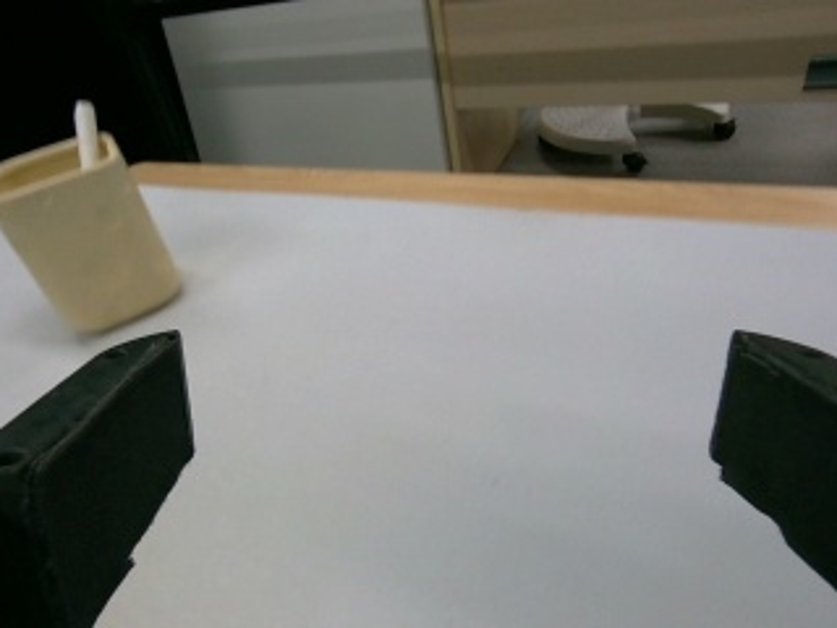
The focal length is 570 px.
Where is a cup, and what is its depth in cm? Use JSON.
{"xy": [71, 215], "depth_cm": 34.3}
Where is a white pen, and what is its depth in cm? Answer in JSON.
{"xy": [87, 113], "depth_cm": 38.5}
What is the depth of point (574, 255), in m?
0.369
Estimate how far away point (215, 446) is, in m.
0.292
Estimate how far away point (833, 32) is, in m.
1.106
